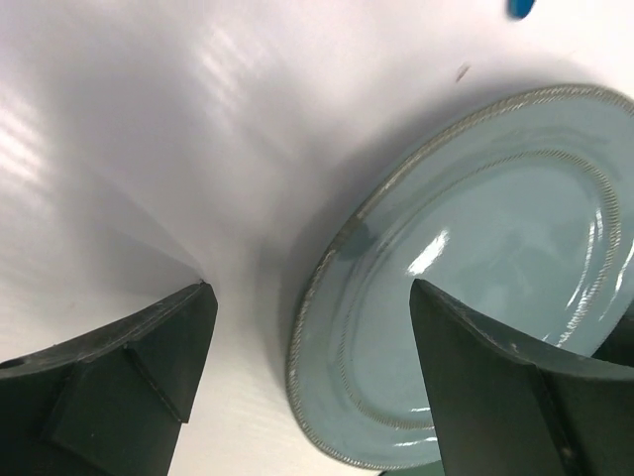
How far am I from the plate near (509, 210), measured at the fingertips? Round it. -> 0.11 meters in a straight line.
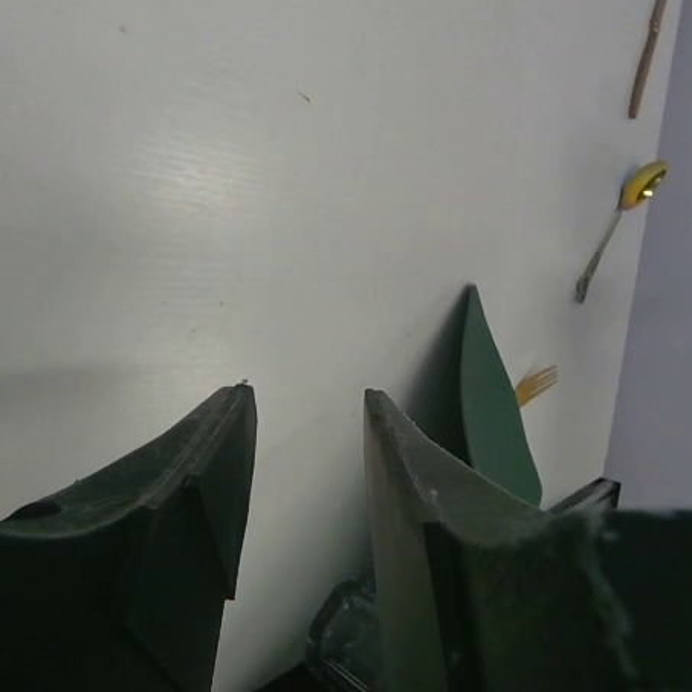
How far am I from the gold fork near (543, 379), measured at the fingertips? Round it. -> 0.44 meters in a straight line.
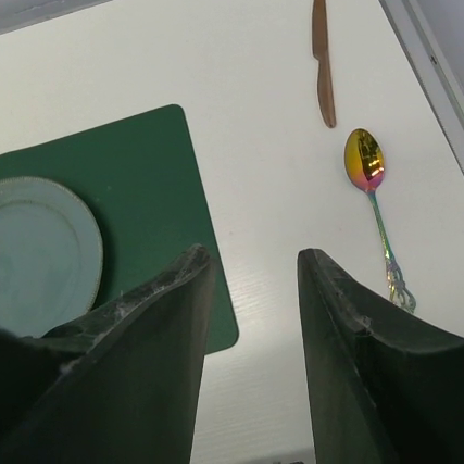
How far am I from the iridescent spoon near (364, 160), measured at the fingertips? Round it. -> 0.34 meters in a straight line.
